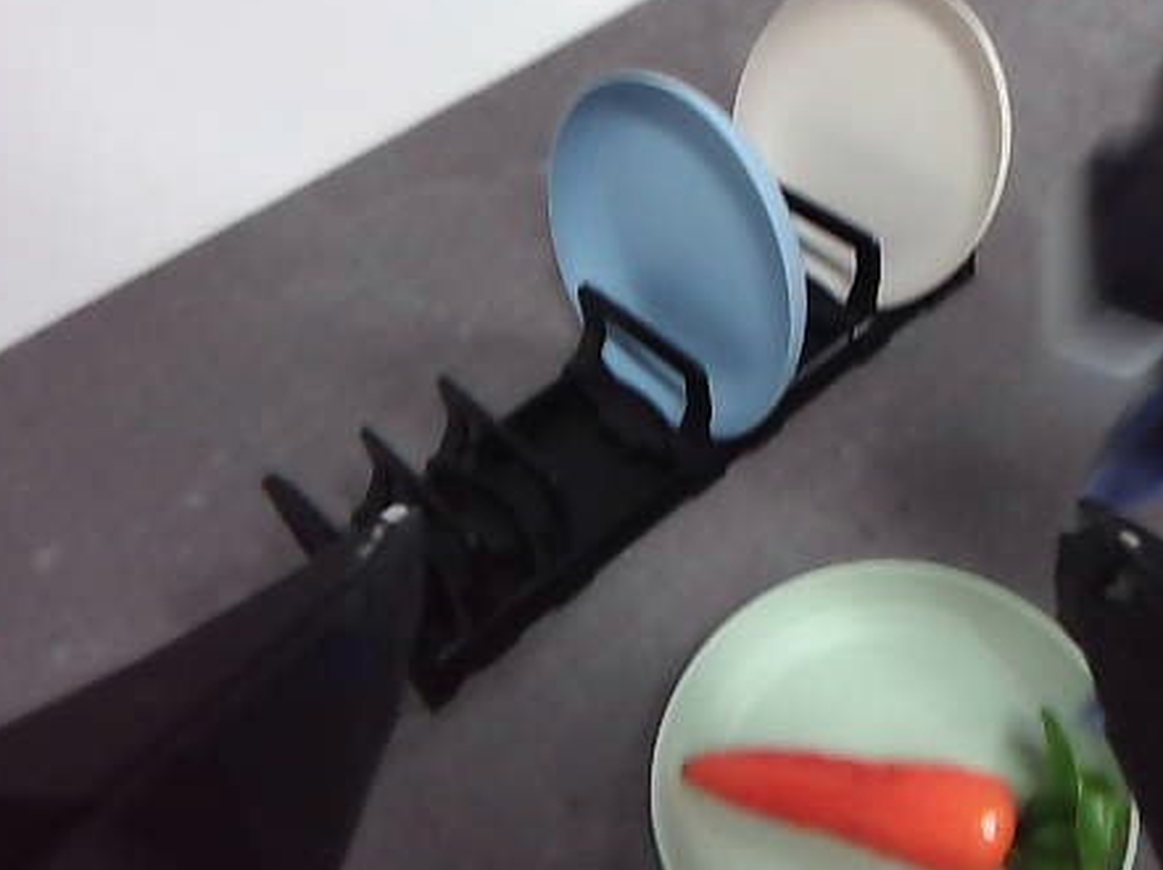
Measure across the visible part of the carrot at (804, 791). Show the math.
Actual size ≈ 14.0 cm
Edges: (683, 767), (1014, 833)
Size in the image = √((1014 - 683)² + (833 - 767)²) = 338 px
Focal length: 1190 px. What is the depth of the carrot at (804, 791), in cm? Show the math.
Distance = focal length × actual size / size in the image = 1190 × 14.0 / 338 = 49.3 cm
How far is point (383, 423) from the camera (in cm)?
71.7
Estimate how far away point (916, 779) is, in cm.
48.4
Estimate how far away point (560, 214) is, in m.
0.687
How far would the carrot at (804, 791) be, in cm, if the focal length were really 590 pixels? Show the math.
Distance = focal length × actual size / size in the image = 590 × 14.0 / 338 = 24.4 cm
